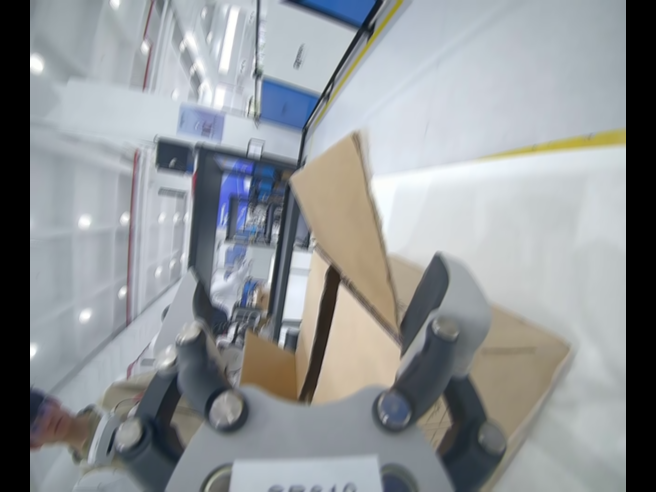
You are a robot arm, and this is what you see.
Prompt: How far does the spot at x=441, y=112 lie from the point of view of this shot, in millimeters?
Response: 1199 mm

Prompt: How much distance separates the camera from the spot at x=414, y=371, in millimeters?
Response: 66 mm

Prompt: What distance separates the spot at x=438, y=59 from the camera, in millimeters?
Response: 1256 mm

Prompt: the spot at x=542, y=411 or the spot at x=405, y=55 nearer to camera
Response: The spot at x=542, y=411

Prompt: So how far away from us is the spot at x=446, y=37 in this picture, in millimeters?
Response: 1199 mm

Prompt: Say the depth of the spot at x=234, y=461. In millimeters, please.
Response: 50 mm

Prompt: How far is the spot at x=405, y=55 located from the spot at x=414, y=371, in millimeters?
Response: 2192 mm

